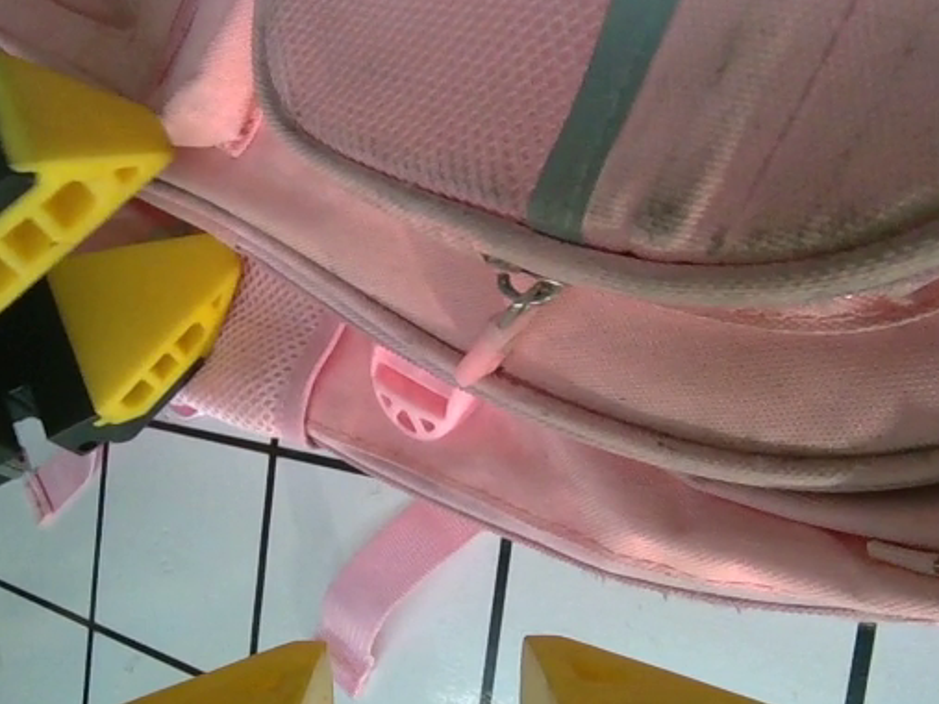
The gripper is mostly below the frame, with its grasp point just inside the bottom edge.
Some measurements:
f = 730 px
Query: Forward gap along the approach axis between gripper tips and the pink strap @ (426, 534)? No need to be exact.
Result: About 132 millimetres.
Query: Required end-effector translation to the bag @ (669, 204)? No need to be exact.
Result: Right by 35 millimetres; up by 52 millimetres; forward by 37 millimetres.
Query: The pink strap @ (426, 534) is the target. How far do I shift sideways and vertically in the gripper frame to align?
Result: Right by 4 millimetres; down by 74 millimetres.
